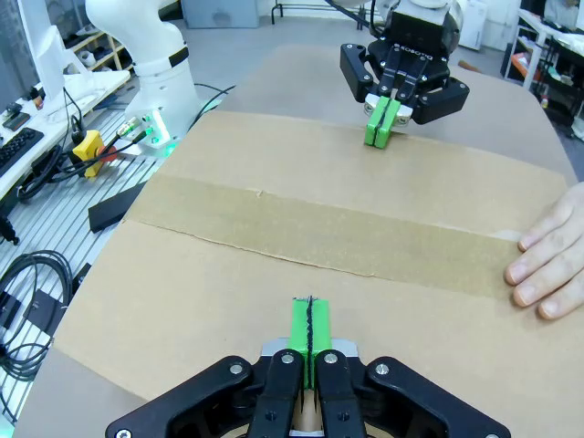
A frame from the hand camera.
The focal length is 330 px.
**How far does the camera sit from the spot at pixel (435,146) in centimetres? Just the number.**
25.3

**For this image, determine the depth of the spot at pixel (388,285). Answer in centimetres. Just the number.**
17.0

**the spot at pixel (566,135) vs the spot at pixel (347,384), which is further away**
spot at pixel (566,135)

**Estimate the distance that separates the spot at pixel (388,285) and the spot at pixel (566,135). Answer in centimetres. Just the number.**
280.4

